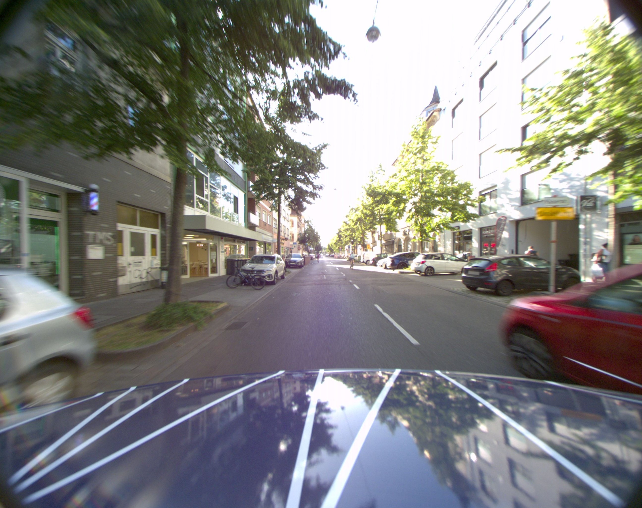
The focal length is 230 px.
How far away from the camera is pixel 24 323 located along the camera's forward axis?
6.42ft

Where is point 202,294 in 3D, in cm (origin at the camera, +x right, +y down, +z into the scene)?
(-473, 149, 893)

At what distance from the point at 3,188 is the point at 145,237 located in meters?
4.07

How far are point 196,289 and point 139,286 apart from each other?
2057mm

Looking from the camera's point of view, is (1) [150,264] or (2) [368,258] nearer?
(1) [150,264]

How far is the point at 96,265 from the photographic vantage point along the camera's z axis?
6544 mm

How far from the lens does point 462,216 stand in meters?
15.9

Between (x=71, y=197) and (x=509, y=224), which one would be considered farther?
(x=509, y=224)

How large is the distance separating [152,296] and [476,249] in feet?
70.6

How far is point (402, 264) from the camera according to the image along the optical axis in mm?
19100

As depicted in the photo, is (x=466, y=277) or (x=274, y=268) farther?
(x=274, y=268)

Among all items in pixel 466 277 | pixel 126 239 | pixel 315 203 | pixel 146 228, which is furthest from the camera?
pixel 315 203

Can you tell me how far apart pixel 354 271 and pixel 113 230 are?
15734 mm

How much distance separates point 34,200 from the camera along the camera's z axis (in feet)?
18.1

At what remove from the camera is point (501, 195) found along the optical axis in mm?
15718

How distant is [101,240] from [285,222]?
34792 mm

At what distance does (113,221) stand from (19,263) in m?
2.53

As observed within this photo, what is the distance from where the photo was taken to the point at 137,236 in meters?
8.36

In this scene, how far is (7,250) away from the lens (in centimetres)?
474

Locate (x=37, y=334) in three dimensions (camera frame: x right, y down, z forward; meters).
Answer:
(-2.55, 0.70, 2.02)

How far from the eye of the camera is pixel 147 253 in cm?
882

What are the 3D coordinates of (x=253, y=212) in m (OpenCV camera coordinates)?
(-6.88, -4.34, 22.42)

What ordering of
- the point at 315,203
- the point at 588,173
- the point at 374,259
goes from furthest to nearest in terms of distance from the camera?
the point at 374,259 > the point at 315,203 > the point at 588,173
